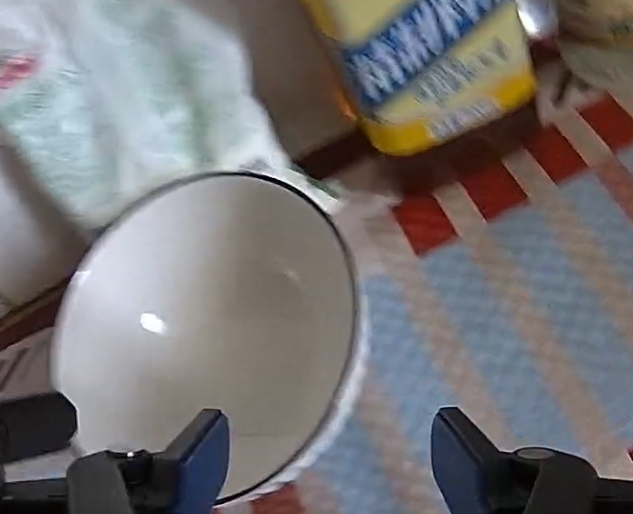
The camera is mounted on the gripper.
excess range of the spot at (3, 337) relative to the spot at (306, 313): 114 millimetres
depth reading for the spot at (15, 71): 244 millimetres
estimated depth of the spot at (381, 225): 291 millimetres
